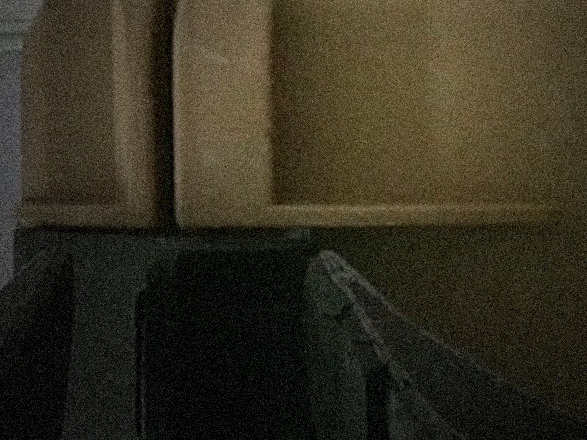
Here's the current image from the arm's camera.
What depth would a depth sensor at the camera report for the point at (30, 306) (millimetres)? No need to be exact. It's roughly 115 mm from the lens.
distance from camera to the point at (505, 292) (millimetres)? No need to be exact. 196 mm from the camera.
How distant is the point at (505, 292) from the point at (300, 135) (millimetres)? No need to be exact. Looks like 55 mm.
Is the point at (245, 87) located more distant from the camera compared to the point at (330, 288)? Yes
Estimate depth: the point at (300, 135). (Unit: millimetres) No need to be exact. Roughly 193 mm.
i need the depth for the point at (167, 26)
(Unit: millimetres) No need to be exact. It's 187 mm away.
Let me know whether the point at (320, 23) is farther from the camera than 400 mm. No
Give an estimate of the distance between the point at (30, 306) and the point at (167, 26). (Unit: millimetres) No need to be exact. The distance is about 89 mm.
